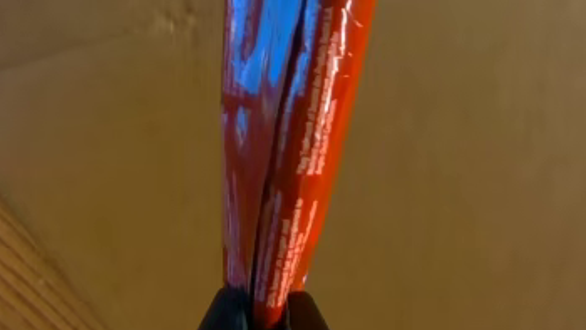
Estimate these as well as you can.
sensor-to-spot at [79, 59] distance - 22.9 centimeters
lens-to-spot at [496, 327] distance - 41.3 centimeters
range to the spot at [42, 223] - 27.4 centimeters
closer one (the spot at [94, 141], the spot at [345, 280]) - the spot at [94, 141]
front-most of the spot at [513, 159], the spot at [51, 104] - the spot at [51, 104]
